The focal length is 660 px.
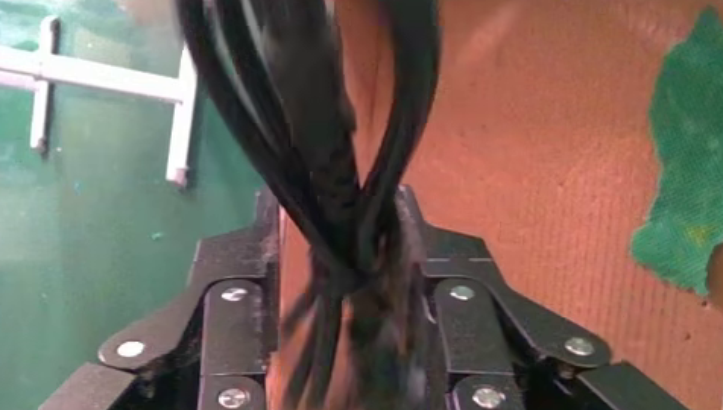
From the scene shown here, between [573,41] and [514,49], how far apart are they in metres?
0.028

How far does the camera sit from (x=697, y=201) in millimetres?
268

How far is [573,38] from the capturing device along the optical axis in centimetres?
29.9

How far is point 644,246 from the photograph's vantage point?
0.918ft

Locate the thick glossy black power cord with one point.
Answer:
(318, 59)

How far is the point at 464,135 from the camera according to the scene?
1.096ft

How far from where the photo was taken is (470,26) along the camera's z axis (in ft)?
1.086

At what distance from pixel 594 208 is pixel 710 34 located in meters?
0.080

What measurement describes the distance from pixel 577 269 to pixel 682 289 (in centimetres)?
4.1

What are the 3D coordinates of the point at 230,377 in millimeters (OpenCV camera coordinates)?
(-20, 26, 98)

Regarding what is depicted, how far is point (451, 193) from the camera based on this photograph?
1.109 ft

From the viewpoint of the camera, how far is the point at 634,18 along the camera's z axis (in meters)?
0.283

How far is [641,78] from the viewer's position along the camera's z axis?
281mm

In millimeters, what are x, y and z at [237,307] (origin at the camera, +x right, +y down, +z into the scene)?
(-22, 18, 115)

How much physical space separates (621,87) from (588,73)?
16mm
